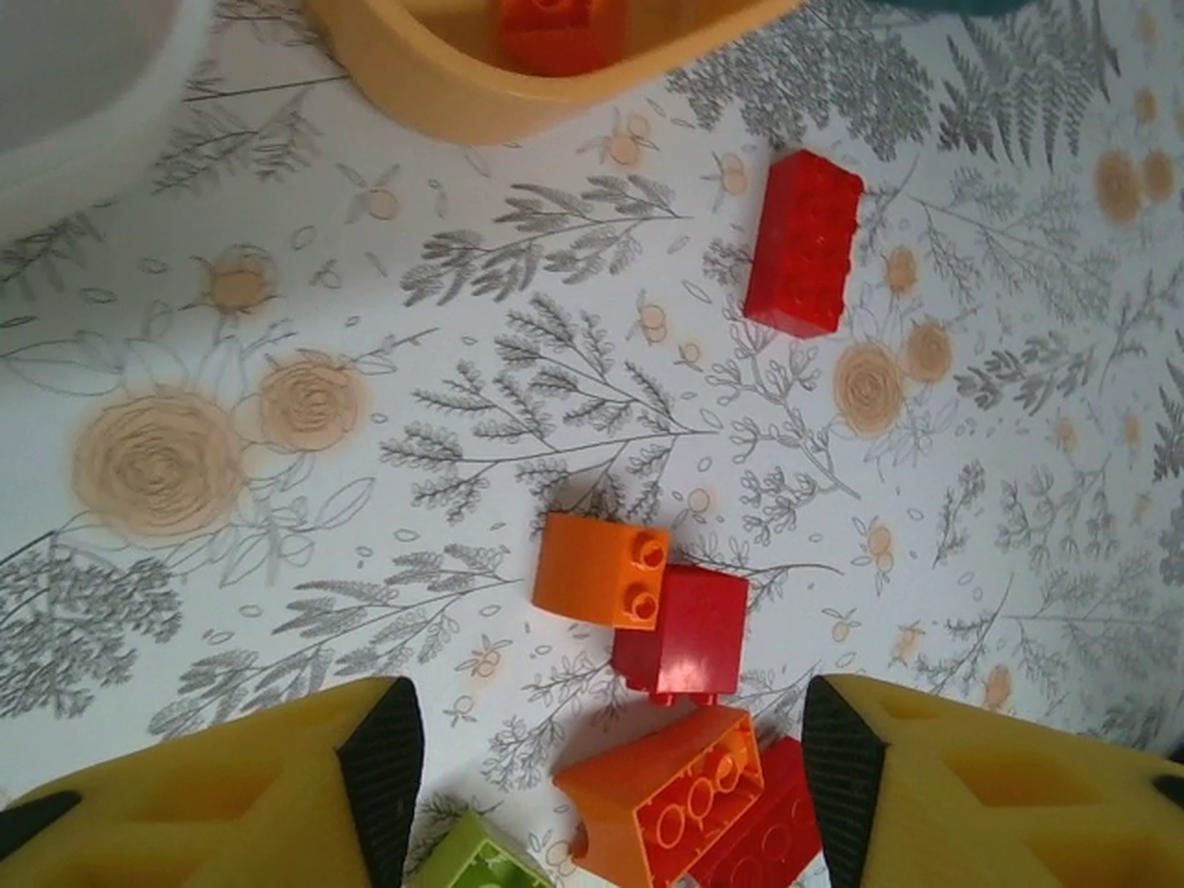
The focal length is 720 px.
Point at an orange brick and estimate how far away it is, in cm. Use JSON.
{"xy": [602, 568], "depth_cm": 22.0}
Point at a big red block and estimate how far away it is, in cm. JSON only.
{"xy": [561, 37], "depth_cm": 21.6}
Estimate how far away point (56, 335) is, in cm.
18.4
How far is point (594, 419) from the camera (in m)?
0.25
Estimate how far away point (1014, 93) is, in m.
0.35
